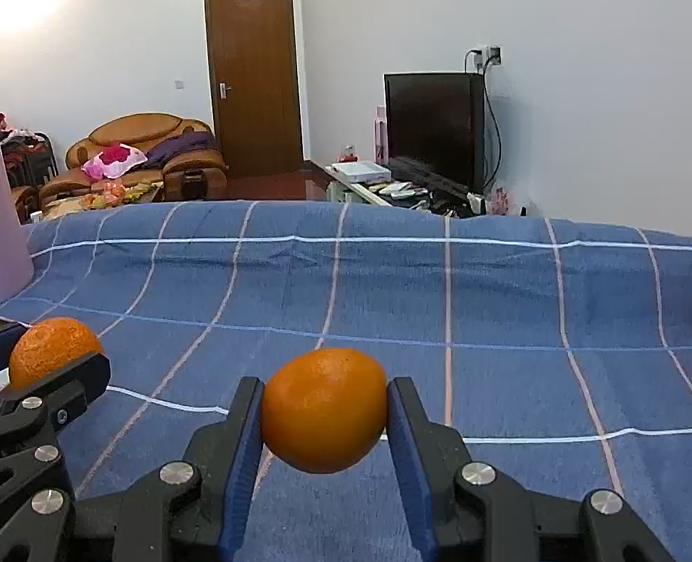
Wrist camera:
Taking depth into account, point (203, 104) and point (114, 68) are 98 cm apart.
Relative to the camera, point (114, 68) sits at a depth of 337 cm.
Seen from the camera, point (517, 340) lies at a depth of 29 cm.
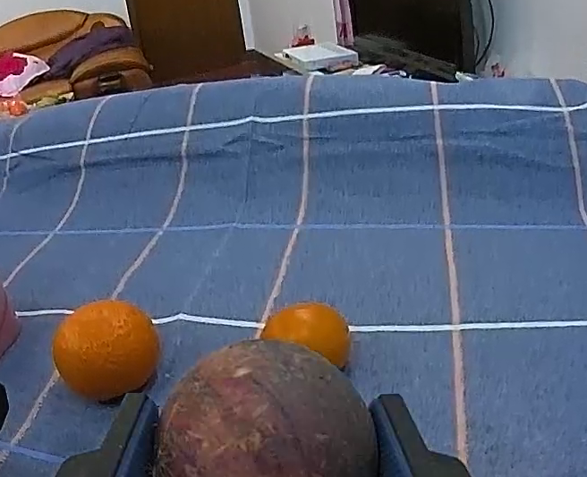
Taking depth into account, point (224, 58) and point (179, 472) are 452 cm apart.
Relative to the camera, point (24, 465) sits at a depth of 19 cm.
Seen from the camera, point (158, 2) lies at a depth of 394 cm.
